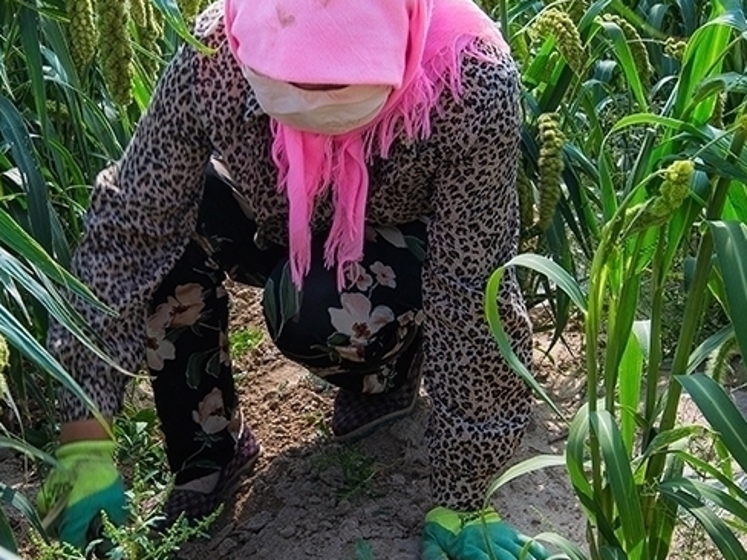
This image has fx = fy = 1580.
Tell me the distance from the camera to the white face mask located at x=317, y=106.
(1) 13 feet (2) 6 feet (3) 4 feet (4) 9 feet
2

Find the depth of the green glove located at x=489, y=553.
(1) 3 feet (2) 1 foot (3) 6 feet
3

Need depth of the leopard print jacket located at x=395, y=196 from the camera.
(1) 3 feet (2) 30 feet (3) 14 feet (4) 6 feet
4

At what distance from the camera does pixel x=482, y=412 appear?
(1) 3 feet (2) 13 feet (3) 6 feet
3

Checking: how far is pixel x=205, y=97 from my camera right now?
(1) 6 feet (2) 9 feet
1

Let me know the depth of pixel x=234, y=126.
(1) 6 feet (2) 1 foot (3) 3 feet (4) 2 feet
1

